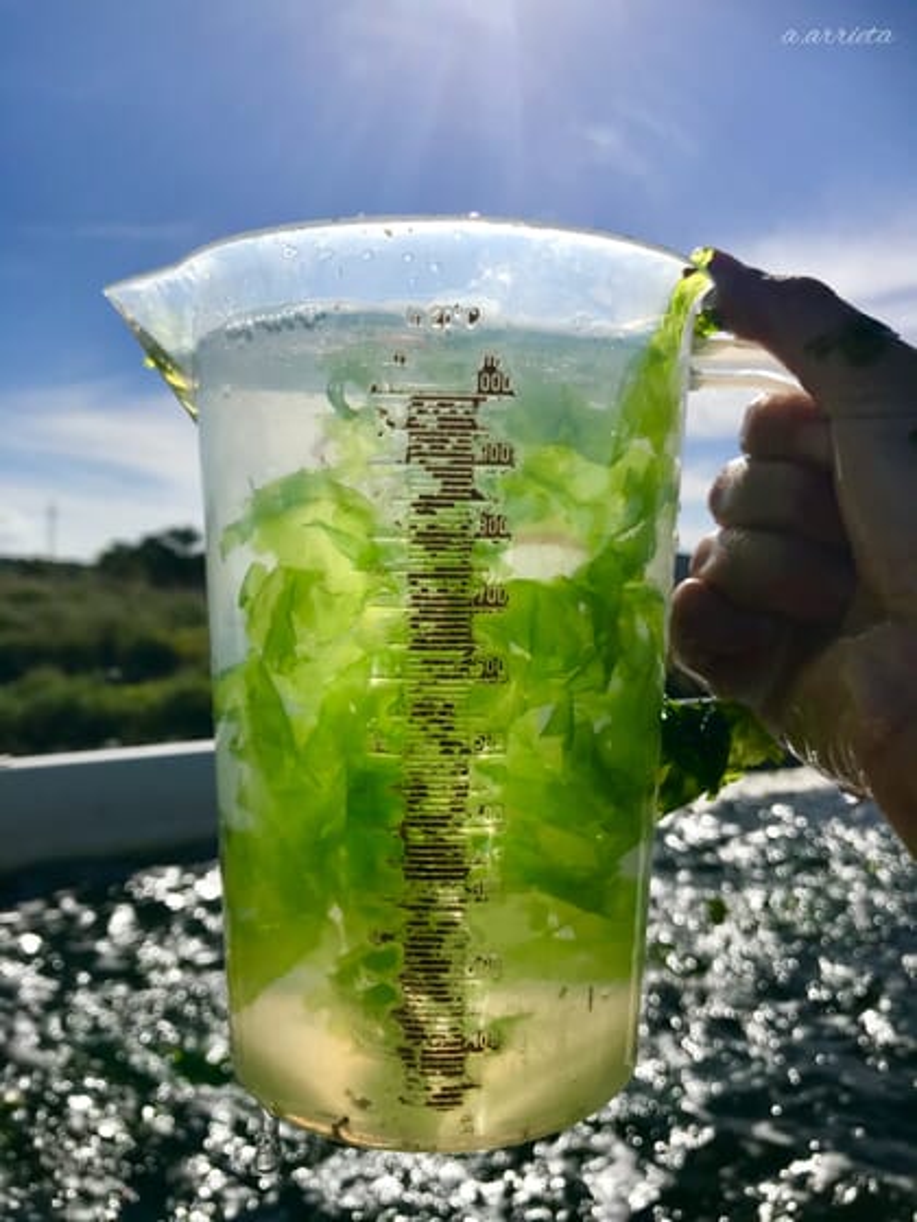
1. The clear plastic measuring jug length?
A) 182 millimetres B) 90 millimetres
A
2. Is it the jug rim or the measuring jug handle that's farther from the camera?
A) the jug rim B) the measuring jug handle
B
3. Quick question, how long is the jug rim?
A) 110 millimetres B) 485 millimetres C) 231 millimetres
A
